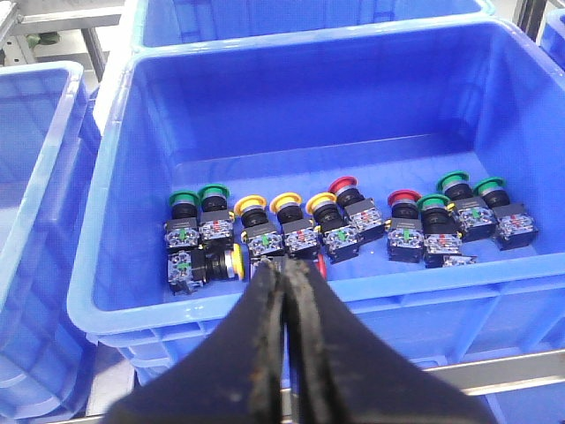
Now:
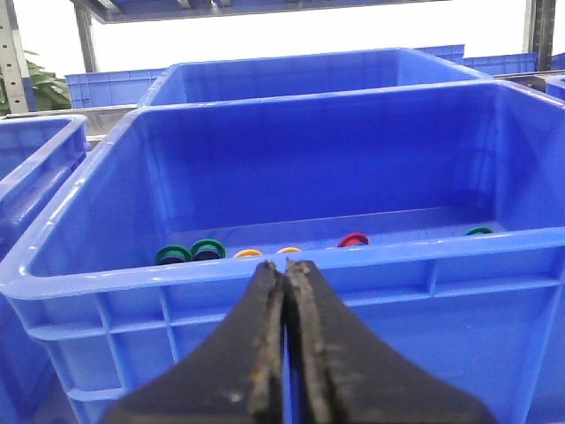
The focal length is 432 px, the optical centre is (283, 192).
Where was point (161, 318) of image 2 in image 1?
[198, 328]
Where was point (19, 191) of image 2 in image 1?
[50, 187]
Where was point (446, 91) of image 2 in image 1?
[445, 31]
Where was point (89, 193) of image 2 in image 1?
[114, 191]
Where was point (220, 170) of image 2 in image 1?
[219, 109]
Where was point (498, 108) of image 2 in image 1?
[493, 48]
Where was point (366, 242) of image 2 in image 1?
[355, 183]
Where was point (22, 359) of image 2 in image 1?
hidden
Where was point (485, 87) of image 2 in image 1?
[485, 26]
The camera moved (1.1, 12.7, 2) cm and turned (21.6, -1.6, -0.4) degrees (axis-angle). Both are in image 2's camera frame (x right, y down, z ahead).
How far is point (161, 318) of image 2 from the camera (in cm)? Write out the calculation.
Match in image 1: (198, 328)
Lens distortion: small
Without the rotation = (198, 328) rotated by (-21.6, 1.6, 0.4) degrees = (191, 540)
Shift in y = 540 - 318 = 222 px
Pixels from centre = 540 - 192 = 348 px
Depth = (focal length * move down - pixels from centre * move ahead) / shift = (432 * 12.7 - 348 * 2) / 222 = (5486.4 - 696) / 222 = 4790.4 / 222 = 21.6 cm
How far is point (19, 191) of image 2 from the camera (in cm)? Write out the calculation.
Match in image 1: (50, 187)
Lens distortion: small
Without the rotation = (50, 187) rotated by (-21.6, 1.6, 0.4) degrees = (49, 354)
Shift in y = 354 - 191 = 163 px
Pixels from centre = 354 - 192 = 162 px
Depth = (focal length * move down - pixels from centre * move ahead) / shift = (432 * 12.7 - 162 * 2) / 163 = (5486.4 - 324) / 163 = 5162.4 / 163 = 31.7 cm
